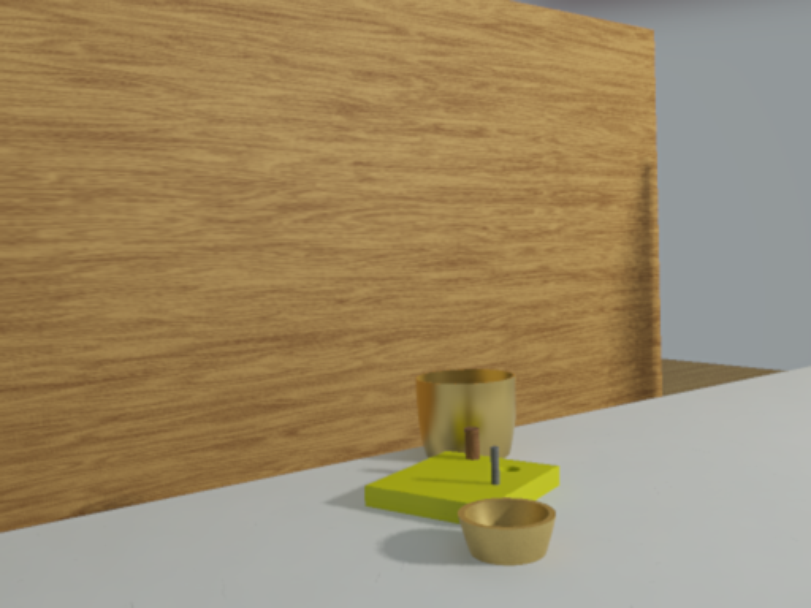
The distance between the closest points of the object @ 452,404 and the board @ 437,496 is 0.5 inches.
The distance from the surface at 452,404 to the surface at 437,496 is 5.6 inches.
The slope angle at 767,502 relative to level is 0°.
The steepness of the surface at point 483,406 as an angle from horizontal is 89°.
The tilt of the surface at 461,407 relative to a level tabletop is 89°.
